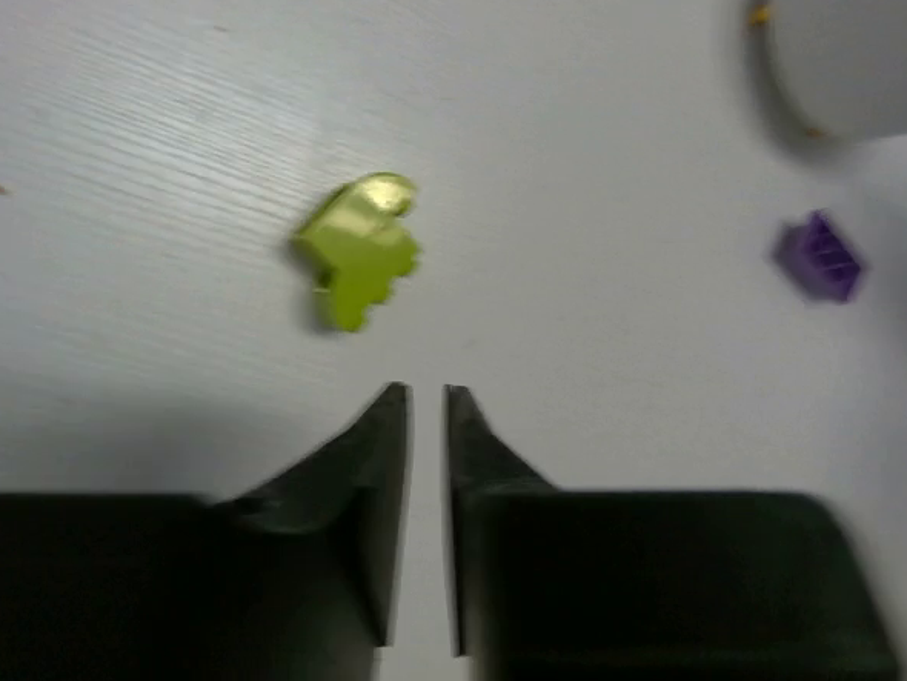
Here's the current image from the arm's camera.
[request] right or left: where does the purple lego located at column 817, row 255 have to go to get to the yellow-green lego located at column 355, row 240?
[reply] left
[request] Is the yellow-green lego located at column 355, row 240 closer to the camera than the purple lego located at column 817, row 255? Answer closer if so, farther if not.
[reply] closer
